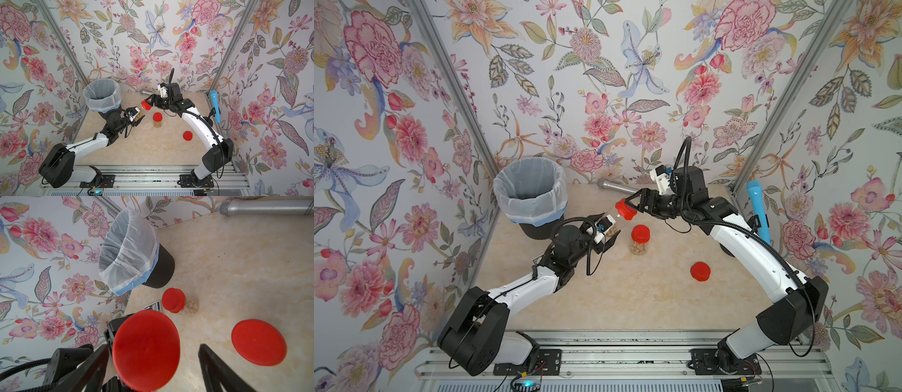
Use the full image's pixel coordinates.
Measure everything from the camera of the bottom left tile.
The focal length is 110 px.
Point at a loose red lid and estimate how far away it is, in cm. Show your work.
Location: (258, 342)
Edges: (249, 361), (269, 323)
Apparent span = sqrt((269 - 249)^2 + (361 - 323)^2) = 43 px
Real span ≈ 6.6 cm
Distance from the camera = focal length * real span / apparent span = 110 * 6.6 / 43 = 16.9 cm
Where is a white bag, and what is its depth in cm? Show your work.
Location: (129, 250)
Edges: (108, 287), (147, 222)
Apparent span = sqrt((147 - 108)^2 + (287 - 222)^2) = 76 px
Real span ≈ 24.2 cm
Distance from the camera = focal length * real span / apparent span = 110 * 24.2 / 76 = 35.0 cm
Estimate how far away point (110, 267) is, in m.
0.35
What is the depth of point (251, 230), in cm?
33.7
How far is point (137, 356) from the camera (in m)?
0.10
